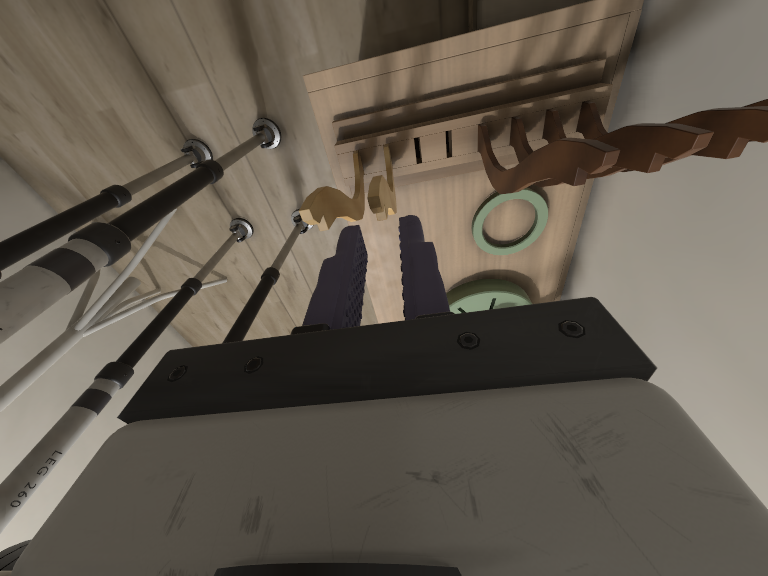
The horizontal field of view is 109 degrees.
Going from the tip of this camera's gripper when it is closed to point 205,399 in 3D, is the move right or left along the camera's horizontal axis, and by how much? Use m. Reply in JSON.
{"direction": "left", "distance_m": 0.039}

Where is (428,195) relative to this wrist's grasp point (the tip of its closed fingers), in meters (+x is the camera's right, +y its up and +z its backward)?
(0.064, 0.104, -0.243)

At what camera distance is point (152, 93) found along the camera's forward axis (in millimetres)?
915

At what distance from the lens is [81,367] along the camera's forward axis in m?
1.199

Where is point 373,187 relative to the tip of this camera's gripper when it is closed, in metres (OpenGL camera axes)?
(-0.005, 0.025, 0.005)

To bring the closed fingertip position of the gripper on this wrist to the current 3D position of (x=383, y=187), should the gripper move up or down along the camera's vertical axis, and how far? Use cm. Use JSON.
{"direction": "up", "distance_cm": 3.3}

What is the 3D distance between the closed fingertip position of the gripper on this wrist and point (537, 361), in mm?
110

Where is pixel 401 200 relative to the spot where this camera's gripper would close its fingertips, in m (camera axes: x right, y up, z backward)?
(0.026, 0.098, -0.248)

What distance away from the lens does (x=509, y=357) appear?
0.055 m

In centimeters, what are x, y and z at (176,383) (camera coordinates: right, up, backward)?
(-5.0, -2.3, -6.7)

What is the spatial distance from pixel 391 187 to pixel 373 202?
0.159m

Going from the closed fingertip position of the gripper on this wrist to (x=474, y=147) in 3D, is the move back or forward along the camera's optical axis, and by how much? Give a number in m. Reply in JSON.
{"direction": "forward", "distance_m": 0.173}

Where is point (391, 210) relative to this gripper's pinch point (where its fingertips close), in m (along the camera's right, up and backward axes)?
(0.007, 0.036, -0.077)

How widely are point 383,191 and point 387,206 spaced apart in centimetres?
1.5

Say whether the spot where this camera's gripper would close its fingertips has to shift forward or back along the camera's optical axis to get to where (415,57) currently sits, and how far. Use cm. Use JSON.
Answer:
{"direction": "forward", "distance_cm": 14.6}

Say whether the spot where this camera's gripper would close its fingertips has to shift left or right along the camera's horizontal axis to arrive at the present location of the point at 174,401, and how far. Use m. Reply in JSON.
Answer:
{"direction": "left", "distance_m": 0.047}

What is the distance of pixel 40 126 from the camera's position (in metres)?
0.981

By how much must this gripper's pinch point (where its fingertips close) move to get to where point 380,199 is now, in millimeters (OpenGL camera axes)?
(-1, 17, 11)

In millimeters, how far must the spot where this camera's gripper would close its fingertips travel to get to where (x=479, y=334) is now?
100
